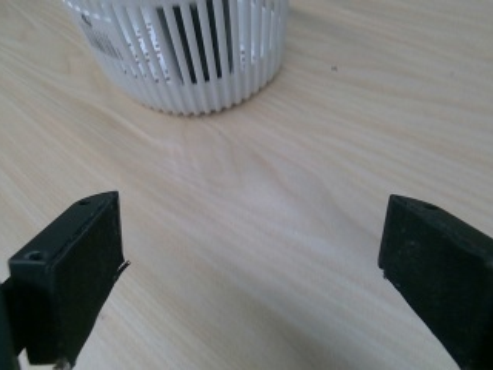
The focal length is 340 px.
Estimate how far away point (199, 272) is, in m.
0.177
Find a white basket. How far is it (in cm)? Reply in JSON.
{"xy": [188, 53], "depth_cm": 18.6}
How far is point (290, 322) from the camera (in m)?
0.158
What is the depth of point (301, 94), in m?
0.233
